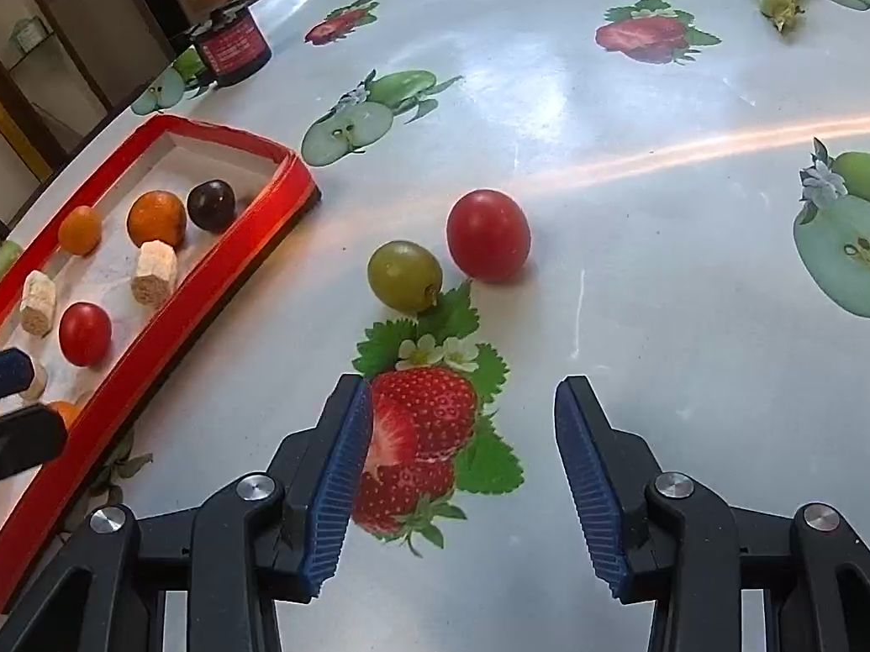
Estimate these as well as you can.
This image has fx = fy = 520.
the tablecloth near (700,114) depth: 22.1 centimeters.
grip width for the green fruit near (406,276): 2.9 centimeters.
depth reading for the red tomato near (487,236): 17.5 centimeters.
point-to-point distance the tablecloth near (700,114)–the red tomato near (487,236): 12.9 centimeters.
